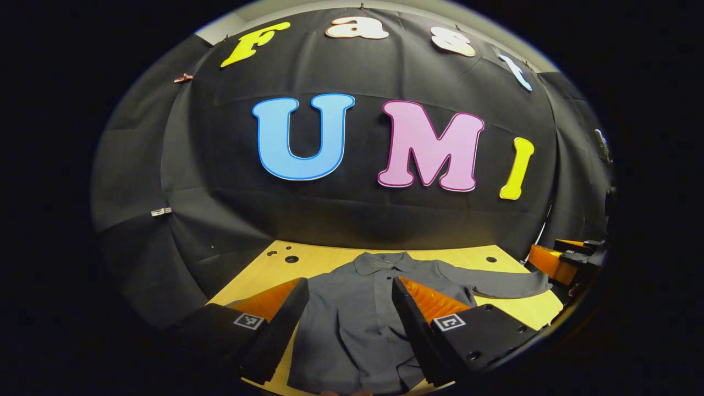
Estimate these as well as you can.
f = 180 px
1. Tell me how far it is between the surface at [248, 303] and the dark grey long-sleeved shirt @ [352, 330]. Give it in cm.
approximately 30.8 centimetres
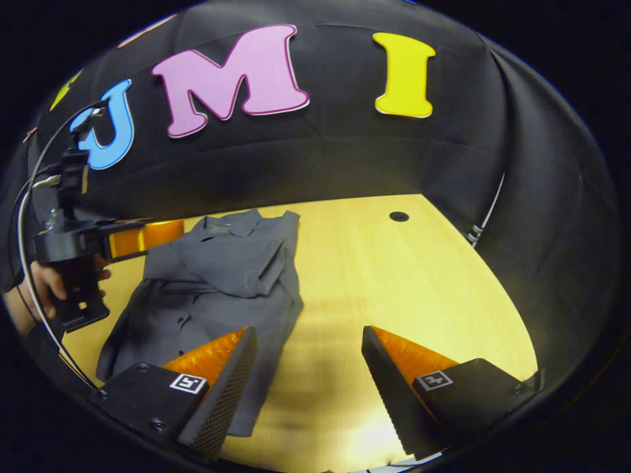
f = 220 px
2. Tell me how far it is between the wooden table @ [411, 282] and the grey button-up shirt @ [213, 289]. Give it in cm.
approximately 36.0 centimetres
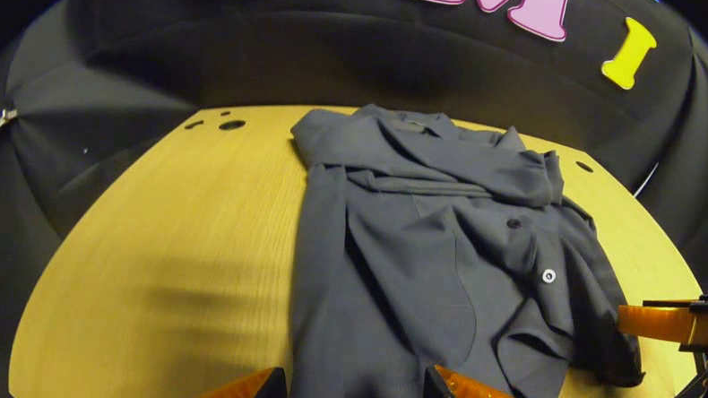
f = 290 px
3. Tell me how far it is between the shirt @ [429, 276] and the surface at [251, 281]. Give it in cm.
approximately 14.0 centimetres
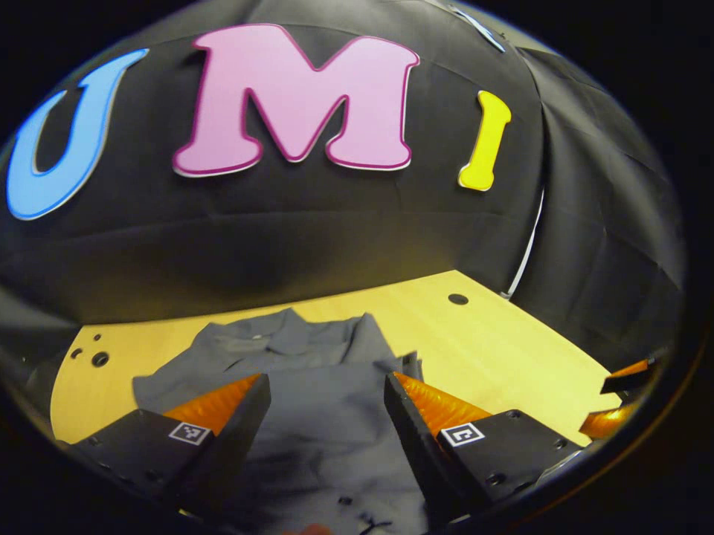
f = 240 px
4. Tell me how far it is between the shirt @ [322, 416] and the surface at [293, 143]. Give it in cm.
approximately 39.7 centimetres
